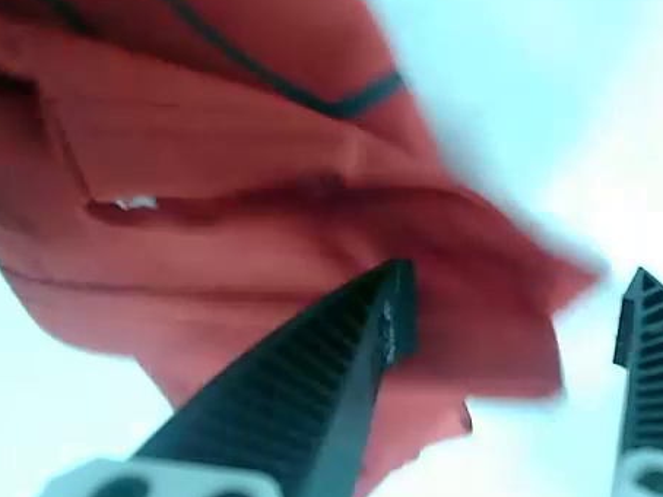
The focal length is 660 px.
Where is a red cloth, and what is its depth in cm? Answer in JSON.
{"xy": [178, 48], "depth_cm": 14.9}
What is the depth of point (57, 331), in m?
0.168
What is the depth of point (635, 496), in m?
0.073
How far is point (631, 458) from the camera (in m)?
0.079
